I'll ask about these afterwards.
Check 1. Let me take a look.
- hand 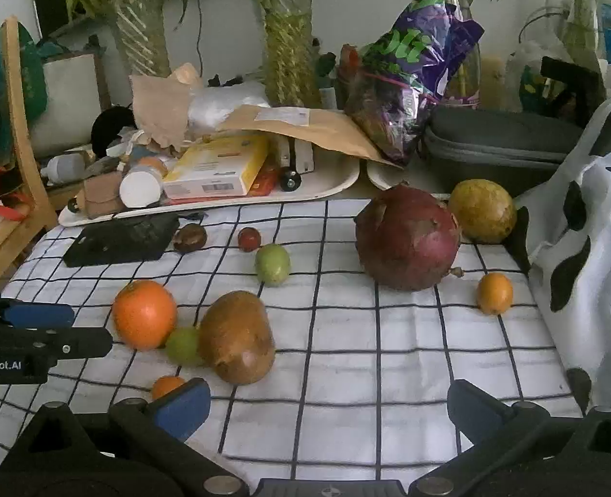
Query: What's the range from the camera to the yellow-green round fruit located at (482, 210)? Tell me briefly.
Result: Maybe 28.0 centimeters.
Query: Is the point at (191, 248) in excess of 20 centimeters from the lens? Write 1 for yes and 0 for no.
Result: 1
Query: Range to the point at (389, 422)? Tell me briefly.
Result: Somewhere near 18.7 centimeters.
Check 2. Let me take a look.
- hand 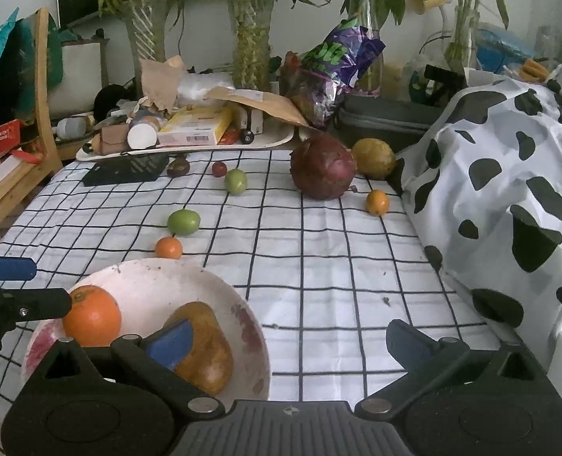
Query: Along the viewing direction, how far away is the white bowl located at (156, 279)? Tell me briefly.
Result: 23.5 centimeters, roughly.
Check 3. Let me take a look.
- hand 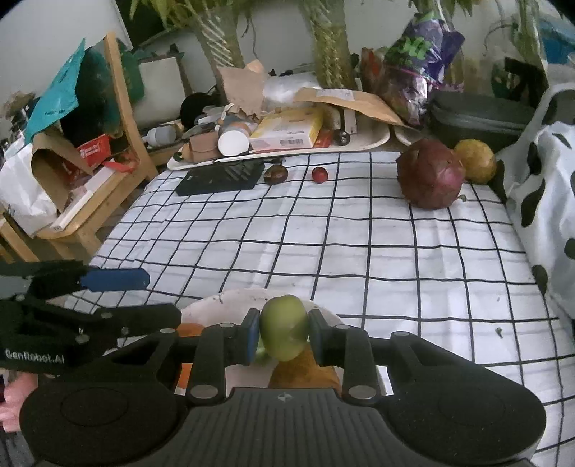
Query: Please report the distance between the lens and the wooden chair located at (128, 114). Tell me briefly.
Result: 70.4 centimeters.
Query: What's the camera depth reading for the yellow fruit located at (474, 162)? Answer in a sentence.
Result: I'd estimate 25.9 centimeters.
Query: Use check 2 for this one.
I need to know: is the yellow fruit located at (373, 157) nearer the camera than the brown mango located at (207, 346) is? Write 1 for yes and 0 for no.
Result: 0
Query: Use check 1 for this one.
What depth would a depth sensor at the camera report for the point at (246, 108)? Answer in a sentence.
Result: I'd say 43.9 centimeters.
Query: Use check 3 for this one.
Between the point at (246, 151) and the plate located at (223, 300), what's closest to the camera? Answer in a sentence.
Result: The plate located at (223, 300) is nearer the lens.
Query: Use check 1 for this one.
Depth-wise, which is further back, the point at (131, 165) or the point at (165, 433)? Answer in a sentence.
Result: The farther one is the point at (131, 165).
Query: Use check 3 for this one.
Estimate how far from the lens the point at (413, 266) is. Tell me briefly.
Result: Looks like 22.8 centimeters.
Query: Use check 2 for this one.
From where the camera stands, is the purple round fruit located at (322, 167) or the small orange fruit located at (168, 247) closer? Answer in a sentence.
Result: The small orange fruit is the nearer one.
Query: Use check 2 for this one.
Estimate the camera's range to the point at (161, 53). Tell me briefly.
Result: About 52.5 centimeters.
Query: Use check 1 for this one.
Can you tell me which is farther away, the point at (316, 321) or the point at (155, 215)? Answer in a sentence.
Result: The point at (155, 215) is the more distant one.
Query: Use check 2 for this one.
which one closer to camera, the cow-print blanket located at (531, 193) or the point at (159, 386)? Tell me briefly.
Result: the point at (159, 386)
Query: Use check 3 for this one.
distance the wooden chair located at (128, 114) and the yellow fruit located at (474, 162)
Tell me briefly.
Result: Looks like 94.4 centimeters.
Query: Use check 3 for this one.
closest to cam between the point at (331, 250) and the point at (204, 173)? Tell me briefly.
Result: Should be the point at (331, 250).
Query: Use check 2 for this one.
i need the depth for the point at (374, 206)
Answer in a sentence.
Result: It's roughly 32.6 centimeters from the lens.
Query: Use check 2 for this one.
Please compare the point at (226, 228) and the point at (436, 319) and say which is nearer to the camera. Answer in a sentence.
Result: Pretty sure it's the point at (436, 319).
